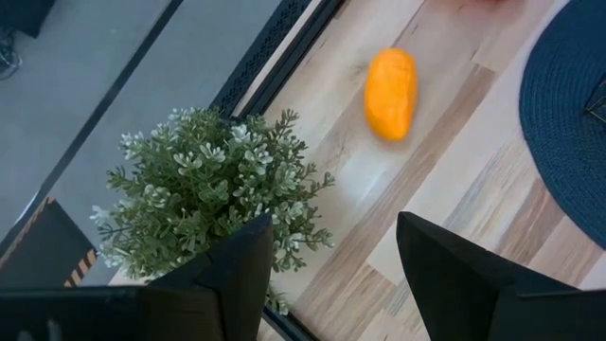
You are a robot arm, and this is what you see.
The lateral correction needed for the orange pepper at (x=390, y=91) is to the right.
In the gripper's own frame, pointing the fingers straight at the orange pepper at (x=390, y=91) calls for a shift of 3.2 inches to the right and 1.0 inches up.
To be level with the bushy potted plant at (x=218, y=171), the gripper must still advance 4.4 inches.
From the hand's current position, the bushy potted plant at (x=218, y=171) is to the left.
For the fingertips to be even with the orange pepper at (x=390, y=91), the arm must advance 10.0 inches.
